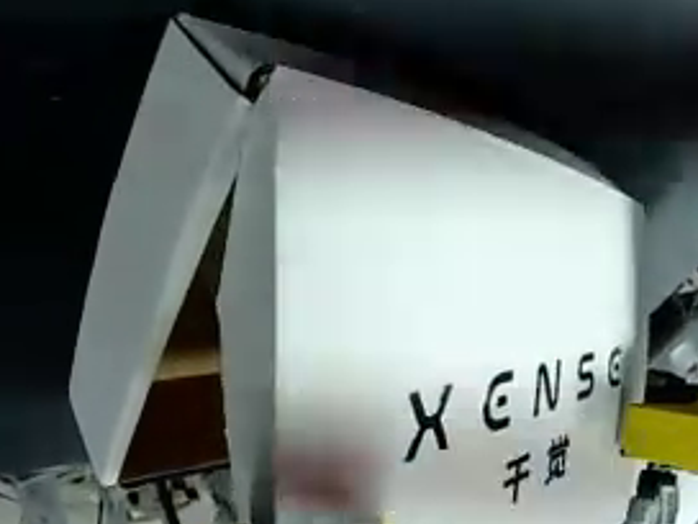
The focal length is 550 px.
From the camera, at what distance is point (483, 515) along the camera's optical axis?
12.5 cm

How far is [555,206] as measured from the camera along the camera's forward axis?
141 mm

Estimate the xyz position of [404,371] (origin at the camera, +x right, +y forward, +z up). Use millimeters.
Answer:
(11, 102, -21)

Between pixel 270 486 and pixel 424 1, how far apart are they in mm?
124

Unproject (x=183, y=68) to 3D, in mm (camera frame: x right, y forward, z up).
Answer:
(-32, 99, 39)

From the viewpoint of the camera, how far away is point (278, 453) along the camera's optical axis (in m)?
0.084

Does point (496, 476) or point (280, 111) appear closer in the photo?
point (280, 111)

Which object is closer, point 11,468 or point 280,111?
point 280,111

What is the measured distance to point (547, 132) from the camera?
0.209 meters

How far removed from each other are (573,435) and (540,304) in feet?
0.187

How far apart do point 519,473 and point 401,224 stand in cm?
8.3

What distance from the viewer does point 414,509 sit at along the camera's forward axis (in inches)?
4.18

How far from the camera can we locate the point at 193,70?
9.5 cm

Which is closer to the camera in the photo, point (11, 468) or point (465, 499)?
point (465, 499)

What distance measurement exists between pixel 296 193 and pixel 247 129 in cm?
1.3

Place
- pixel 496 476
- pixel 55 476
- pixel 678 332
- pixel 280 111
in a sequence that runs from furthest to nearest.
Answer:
pixel 678 332 → pixel 55 476 → pixel 496 476 → pixel 280 111

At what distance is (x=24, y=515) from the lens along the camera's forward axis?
85.1 centimetres

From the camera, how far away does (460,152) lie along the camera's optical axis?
11.1 cm

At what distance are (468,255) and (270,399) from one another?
2.11 inches

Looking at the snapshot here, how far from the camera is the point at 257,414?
86mm

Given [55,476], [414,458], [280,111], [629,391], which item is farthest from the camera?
[55,476]

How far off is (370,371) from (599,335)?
0.107m

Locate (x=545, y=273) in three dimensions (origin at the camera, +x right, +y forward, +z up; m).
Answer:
(0.052, 0.137, -0.002)
